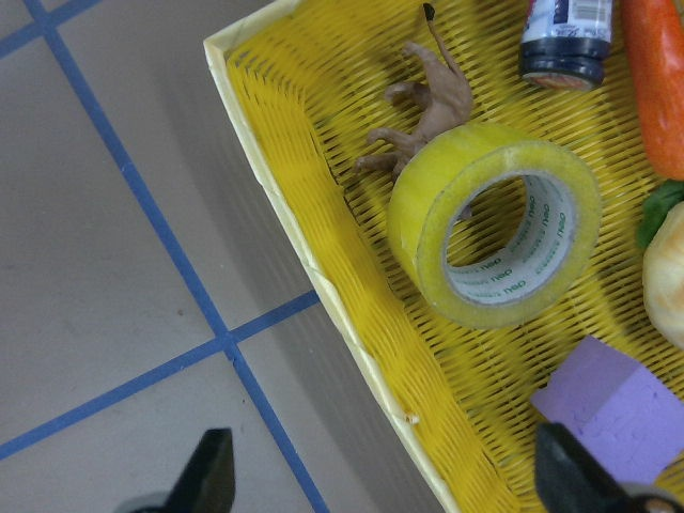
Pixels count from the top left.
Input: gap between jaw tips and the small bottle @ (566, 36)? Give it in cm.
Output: 23.8 centimeters, roughly.
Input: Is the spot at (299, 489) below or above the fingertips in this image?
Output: The spot at (299, 489) appears below the fingertips in the image.
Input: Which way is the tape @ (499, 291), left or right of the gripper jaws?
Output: Right.
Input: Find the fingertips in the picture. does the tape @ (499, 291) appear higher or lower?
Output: In the picture, the tape @ (499, 291) appears higher than the fingertips.
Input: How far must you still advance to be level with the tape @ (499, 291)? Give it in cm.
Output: 14.3 centimeters more.
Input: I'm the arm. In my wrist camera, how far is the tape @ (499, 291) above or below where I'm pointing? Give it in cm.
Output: Roughly 2.1 centimeters up.
